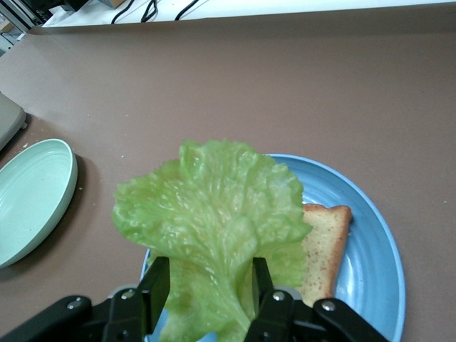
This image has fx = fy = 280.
**To slip past the slice @ column 324, row 242 without contact, should the gripper travel along the right or left part of the frame?**
left

**If x runs from the photo's left edge rightward, is the slice @ column 324, row 242's x minus the leaf @ column 213, row 207's x positive?**
yes

